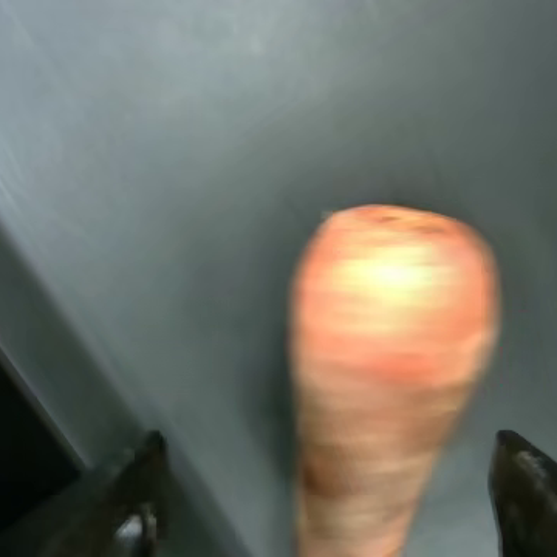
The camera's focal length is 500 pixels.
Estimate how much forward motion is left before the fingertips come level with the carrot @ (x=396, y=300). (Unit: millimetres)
6 mm

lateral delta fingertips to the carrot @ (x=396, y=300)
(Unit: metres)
right 0.012 m

